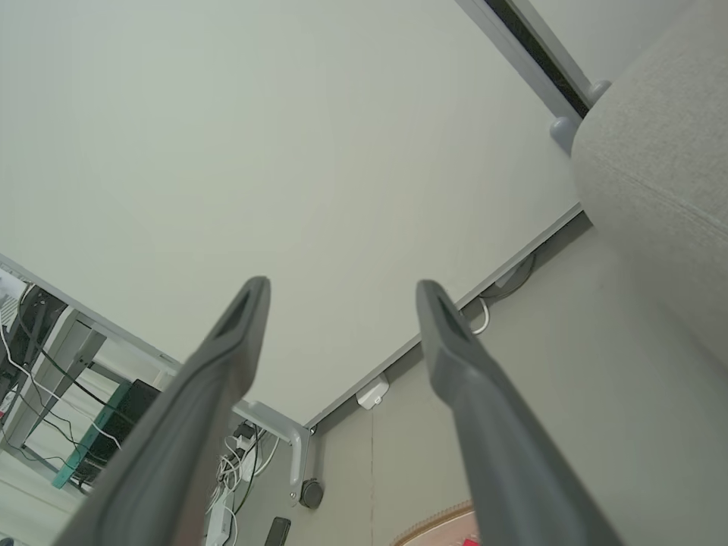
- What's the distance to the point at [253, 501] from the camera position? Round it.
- ~118 cm
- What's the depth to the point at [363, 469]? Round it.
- ~88 cm
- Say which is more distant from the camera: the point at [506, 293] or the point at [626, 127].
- The point at [506, 293]
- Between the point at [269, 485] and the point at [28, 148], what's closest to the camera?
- The point at [28, 148]
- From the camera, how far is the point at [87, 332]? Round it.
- ~109 cm
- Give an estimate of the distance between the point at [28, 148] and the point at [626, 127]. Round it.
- ~95 cm
